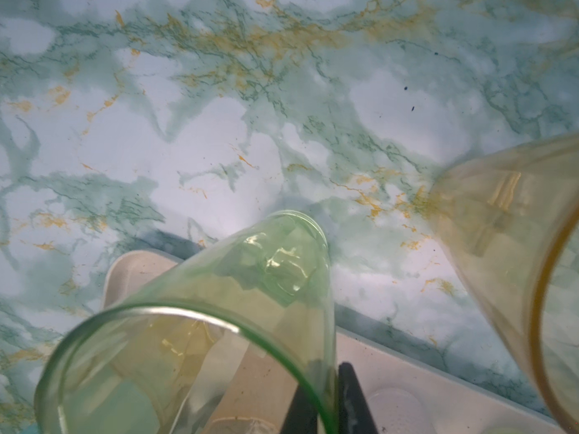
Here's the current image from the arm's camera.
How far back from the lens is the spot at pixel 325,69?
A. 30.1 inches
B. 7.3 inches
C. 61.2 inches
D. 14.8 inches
B. 7.3 inches
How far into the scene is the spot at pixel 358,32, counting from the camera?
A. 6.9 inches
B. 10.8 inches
A. 6.9 inches
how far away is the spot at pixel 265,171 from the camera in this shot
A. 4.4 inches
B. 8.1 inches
B. 8.1 inches
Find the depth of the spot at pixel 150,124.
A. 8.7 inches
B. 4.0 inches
A. 8.7 inches
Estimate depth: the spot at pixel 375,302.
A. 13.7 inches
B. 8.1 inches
B. 8.1 inches
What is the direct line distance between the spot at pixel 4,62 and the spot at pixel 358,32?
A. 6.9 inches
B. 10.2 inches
B. 10.2 inches
